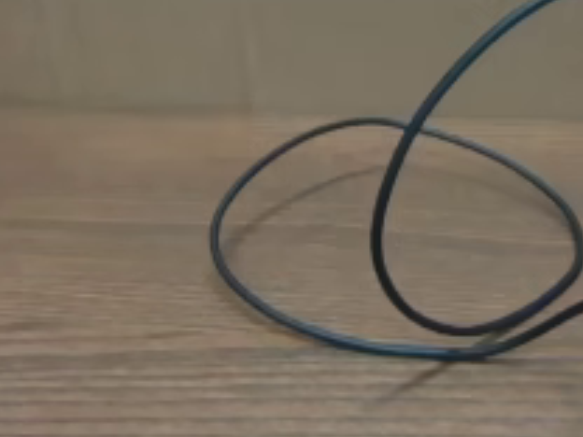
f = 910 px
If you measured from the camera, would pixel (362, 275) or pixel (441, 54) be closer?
Pixel (362, 275)
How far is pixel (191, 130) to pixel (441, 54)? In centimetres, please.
17.9cm
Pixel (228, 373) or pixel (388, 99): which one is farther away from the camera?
Pixel (388, 99)
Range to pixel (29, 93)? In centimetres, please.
69.4cm
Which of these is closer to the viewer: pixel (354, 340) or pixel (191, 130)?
Pixel (354, 340)
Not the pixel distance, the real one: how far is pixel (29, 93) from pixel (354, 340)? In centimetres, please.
38.8cm
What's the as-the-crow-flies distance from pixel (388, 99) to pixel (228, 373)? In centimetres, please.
28.6cm
